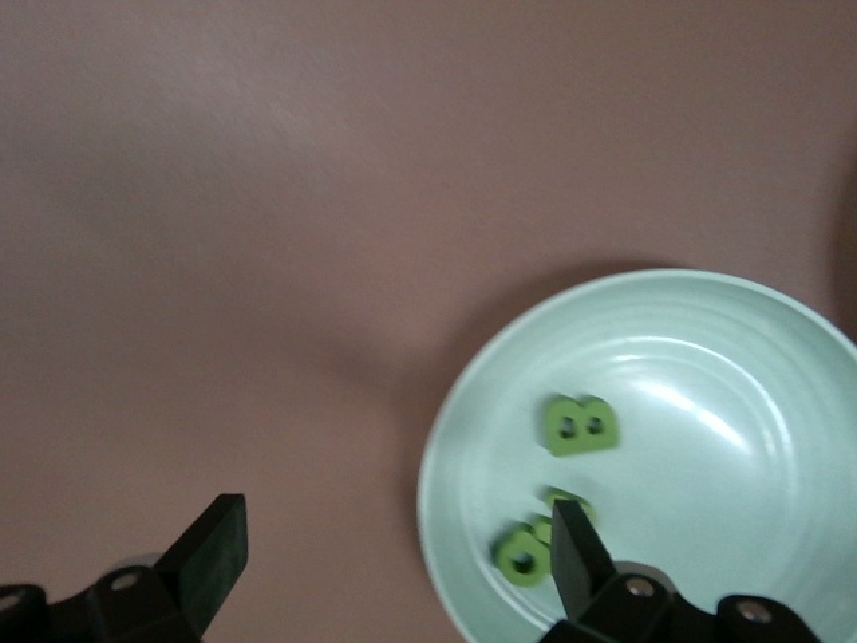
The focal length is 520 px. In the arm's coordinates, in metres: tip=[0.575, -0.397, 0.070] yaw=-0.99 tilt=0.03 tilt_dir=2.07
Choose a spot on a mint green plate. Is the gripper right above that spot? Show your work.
Mint green plate: at (751, 336)
Going straight down, the gripper lands at: (415, 447)
Gap right in the picture ≈ 0.141 m
Gap up in the picture ≈ 0.052 m
Picture right, in the arm's axes = (cos(yaw), sin(yaw)) = (cos(-0.99), sin(-0.99)) = (0.549, -0.836)
Picture up, in the arm's axes = (-sin(yaw), cos(yaw)) = (0.836, 0.549)
Move = gap right × picture right + gap up × picture up = 0.141 × (0.549, -0.836) + 0.052 × (0.836, 0.549) = (0.121, -0.089) m
New position = tip + move = (0.575, -0.397) + (0.121, -0.089) = (0.696, -0.486) m
Distance to move = √(0.121² + (-0.089)²) = 0.150 m
Lined up (within 0.02 m)? 0.150 ≥ 0.02, so no
